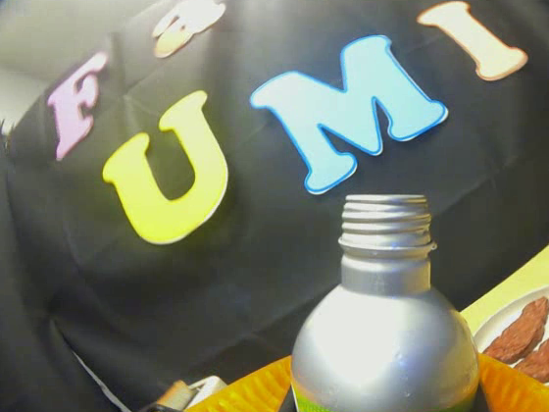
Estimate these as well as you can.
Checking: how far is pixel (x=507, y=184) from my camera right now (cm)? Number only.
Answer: 51.5
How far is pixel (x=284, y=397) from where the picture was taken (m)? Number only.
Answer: 0.097
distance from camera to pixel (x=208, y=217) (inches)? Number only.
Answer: 25.4
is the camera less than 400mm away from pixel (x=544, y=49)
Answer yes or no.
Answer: No
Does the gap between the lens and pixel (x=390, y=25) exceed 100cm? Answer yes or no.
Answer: No
